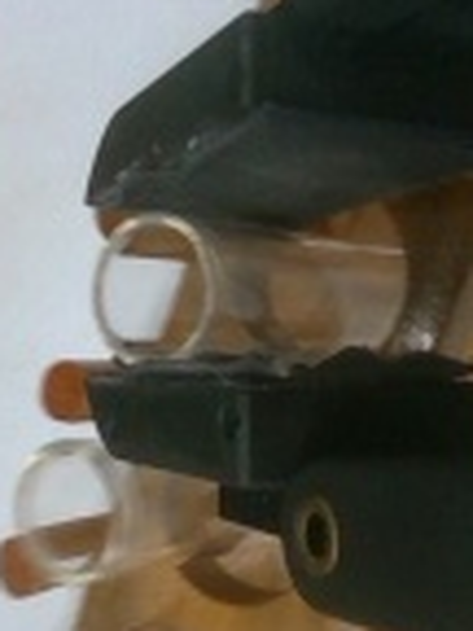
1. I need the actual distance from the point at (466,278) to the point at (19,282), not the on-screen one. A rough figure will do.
17 cm
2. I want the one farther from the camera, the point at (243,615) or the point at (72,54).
the point at (72,54)
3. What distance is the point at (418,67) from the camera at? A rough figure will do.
8 cm
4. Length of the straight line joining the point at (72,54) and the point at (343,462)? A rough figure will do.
19 cm
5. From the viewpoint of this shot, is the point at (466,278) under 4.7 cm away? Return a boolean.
false
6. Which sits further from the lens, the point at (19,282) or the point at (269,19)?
the point at (19,282)
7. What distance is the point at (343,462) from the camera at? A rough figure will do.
7 cm
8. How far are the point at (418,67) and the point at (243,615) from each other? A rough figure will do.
7 cm
